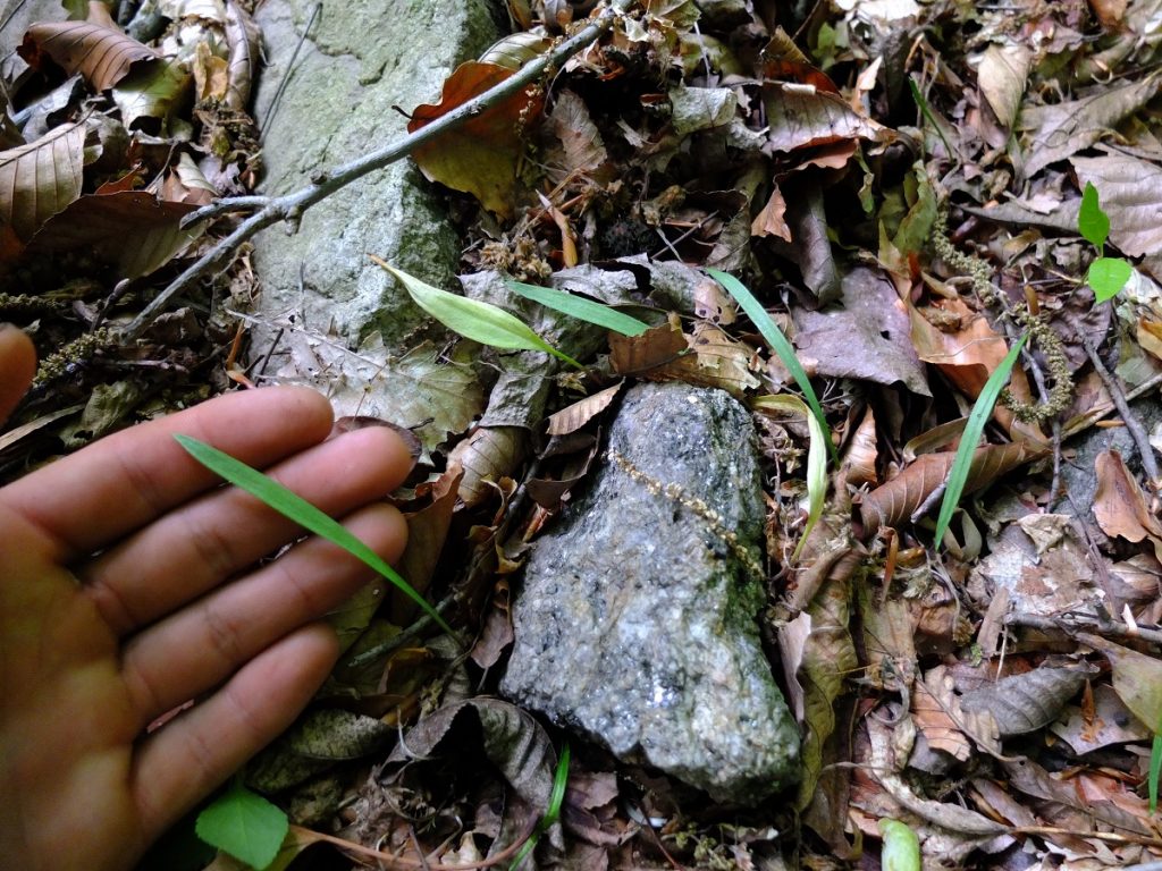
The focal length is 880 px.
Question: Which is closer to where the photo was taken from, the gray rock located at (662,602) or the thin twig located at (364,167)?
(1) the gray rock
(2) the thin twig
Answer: 1

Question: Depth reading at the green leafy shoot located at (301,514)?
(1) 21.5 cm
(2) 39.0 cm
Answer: 1

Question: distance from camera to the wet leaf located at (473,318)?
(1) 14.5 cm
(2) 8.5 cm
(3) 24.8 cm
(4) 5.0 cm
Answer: 3

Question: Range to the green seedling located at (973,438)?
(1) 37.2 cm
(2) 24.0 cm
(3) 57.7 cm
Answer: 2

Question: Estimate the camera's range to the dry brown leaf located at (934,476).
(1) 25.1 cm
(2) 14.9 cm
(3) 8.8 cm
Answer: 1

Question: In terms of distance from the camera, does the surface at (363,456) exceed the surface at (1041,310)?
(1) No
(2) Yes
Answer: 1

